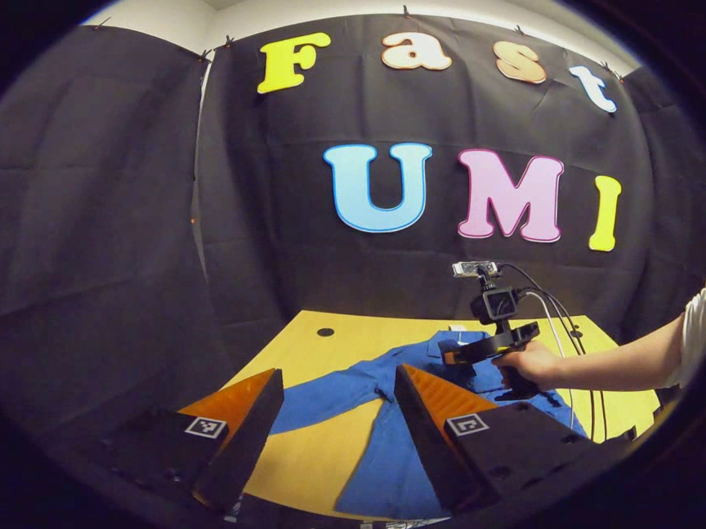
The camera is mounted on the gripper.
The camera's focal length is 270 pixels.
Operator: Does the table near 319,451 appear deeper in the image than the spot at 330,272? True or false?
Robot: false
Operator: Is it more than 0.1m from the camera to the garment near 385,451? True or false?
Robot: true
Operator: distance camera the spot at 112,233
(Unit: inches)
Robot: 19.8in
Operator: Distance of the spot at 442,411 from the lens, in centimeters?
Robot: 8.9cm
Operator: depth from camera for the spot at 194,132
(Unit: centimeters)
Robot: 71.3cm
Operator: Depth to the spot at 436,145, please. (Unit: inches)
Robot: 26.8in
